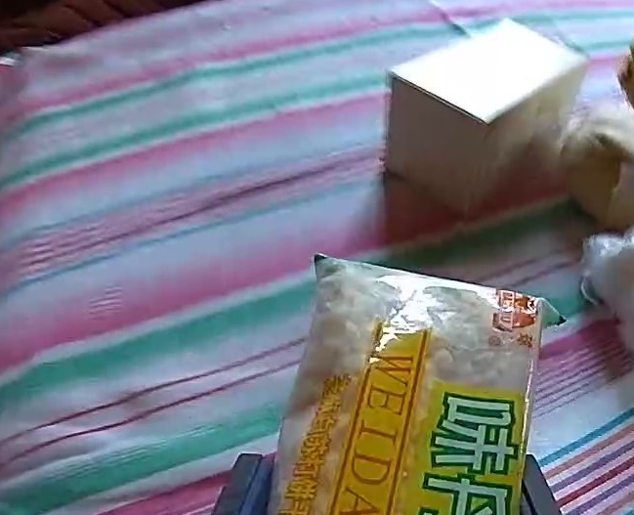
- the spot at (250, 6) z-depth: 0.42 m
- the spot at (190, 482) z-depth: 0.18 m
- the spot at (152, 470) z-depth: 0.18 m
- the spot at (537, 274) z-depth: 0.24 m
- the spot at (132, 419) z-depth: 0.19 m
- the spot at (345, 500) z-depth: 0.10 m
